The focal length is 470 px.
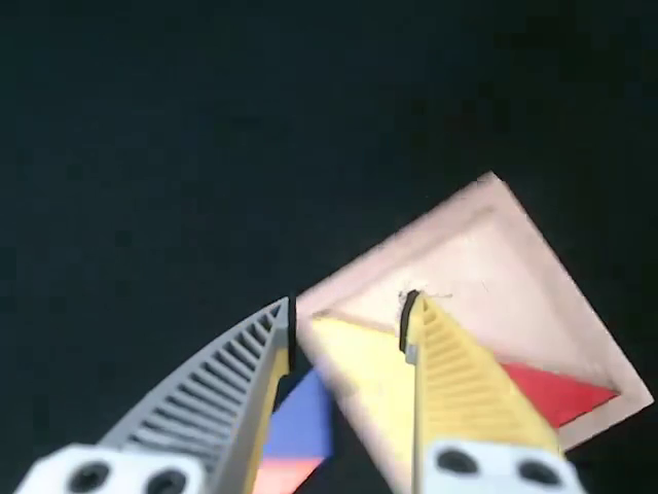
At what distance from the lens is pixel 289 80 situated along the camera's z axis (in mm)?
235

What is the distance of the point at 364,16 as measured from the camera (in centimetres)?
22.9

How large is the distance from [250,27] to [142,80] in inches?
2.48

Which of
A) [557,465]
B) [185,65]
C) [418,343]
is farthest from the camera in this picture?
[185,65]

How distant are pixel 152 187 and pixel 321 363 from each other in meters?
0.124

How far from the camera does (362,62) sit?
229 millimetres

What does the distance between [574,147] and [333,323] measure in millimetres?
138

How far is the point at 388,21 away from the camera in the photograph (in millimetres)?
228

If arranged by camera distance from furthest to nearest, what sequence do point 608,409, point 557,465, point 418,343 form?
point 608,409 > point 418,343 > point 557,465

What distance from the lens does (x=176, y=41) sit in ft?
0.805

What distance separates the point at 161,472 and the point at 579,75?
232mm

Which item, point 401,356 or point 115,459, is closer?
point 115,459

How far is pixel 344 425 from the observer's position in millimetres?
223

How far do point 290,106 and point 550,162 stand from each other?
12.6 cm

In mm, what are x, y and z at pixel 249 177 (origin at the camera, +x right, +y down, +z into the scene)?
(-35, -32, 235)

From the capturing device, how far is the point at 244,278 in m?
0.233

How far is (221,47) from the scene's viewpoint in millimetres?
242

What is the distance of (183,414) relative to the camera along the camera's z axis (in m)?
0.085

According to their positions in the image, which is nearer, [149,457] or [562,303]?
[149,457]

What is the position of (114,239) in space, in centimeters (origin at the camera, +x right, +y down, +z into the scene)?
(-10.5, -0.1, 24.3)

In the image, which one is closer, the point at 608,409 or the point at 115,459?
the point at 115,459

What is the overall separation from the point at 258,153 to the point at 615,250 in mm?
173

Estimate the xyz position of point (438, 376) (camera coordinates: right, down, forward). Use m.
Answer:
(0.025, 0.027, 0.095)
